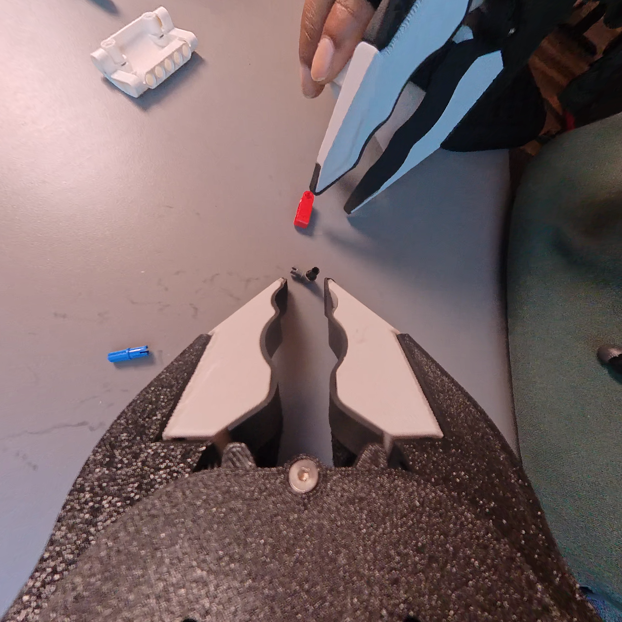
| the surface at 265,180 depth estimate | 16.6 centimetres |
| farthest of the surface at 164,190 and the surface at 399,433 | The surface at 164,190 |
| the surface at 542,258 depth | 19.1 centimetres |
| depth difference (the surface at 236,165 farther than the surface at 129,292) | 3.2 centimetres |
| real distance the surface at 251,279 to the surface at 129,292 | 6.0 centimetres |
